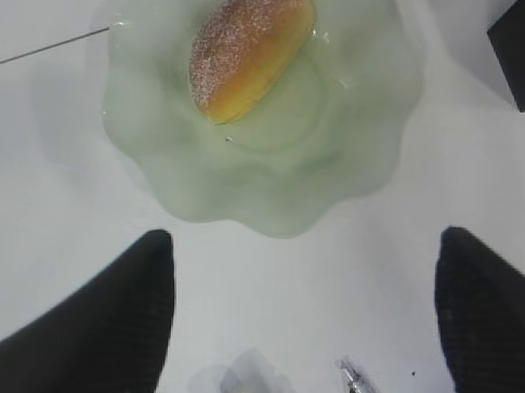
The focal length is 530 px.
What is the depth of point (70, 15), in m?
0.431
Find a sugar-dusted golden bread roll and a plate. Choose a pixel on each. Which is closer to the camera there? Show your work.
Sugar-dusted golden bread roll: at (249, 40), depth: about 35.9 cm
Plate: at (317, 144), depth: about 40.9 cm
Compare the depths: 35.9 < 40.9
Answer: sugar-dusted golden bread roll
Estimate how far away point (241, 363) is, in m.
0.380
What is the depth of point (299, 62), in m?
0.420
